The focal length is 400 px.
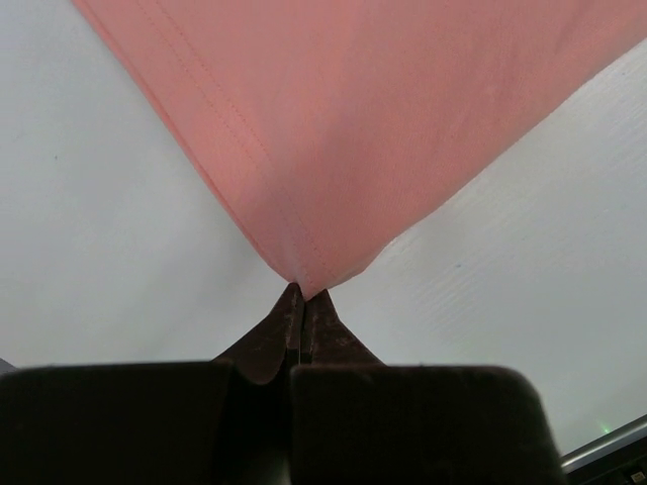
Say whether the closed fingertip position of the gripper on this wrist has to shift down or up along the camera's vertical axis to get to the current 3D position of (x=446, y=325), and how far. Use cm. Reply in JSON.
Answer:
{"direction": "down", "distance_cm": 2.9}

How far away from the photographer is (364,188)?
7.73 inches

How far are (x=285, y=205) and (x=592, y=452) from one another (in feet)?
0.866

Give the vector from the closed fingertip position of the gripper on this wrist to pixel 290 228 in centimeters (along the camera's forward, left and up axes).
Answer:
(5.7, 1.3, 2.6)

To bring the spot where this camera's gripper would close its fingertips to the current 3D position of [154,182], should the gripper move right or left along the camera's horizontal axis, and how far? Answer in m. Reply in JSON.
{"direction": "left", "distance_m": 0.084}

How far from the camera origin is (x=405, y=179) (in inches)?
7.57

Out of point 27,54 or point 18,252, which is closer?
point 27,54

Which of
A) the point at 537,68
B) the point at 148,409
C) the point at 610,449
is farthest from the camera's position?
the point at 610,449

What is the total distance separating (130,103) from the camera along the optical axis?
0.619 feet

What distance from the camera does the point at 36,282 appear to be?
23.8cm

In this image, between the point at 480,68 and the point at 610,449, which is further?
the point at 610,449

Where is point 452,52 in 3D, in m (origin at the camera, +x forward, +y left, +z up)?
(0.168, -0.054, 0.084)

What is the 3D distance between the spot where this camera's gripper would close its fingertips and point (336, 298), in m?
0.078

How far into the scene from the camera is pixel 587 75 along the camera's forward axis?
16.7cm

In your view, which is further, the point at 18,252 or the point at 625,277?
the point at 18,252

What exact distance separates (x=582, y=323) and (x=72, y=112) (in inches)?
11.49

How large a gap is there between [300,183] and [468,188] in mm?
82

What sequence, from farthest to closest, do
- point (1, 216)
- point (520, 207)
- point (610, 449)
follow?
point (610, 449), point (1, 216), point (520, 207)

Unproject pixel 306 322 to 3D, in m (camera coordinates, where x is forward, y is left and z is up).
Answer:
(0.105, 0.005, -0.020)

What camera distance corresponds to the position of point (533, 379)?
0.239m

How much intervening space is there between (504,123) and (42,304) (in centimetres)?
28.2

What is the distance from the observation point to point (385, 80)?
0.573 ft

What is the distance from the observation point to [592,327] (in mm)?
221

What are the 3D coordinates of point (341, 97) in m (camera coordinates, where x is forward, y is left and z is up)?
(0.179, -0.007, 0.068)

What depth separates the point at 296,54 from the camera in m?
0.172

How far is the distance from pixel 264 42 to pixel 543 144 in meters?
0.135

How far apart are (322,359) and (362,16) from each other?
0.147 meters
